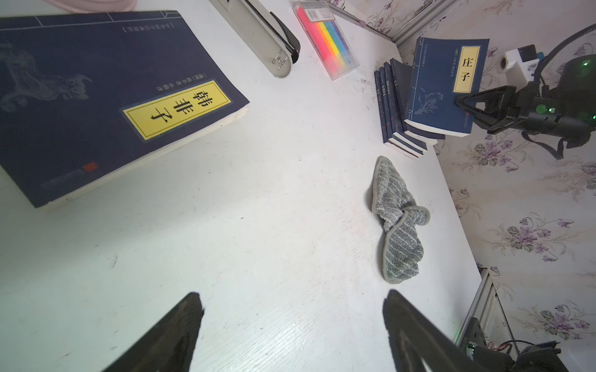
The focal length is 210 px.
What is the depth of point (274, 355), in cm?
21.4
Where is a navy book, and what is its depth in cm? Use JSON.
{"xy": [448, 61], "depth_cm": 43.0}
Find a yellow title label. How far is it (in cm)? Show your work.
Pixel: (156, 117)
Edge pixels: (133, 125), (225, 95)
Apparent size = √((225 − 133)² + (125 − 95)²) = 97 px
Actual size ≈ 9.0 cm
Depth = focal length × actual size ÷ apparent size = 210 × 9.0 ÷ 97 = 19.5 cm
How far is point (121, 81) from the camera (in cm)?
18.3
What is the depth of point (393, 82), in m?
0.480
